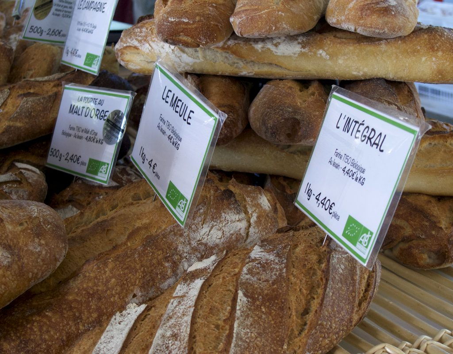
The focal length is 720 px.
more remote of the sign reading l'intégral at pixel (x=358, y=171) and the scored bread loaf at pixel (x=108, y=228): The scored bread loaf.
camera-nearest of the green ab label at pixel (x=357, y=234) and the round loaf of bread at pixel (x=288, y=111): The green ab label.
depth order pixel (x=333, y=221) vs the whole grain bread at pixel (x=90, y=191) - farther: The whole grain bread at pixel (x=90, y=191).
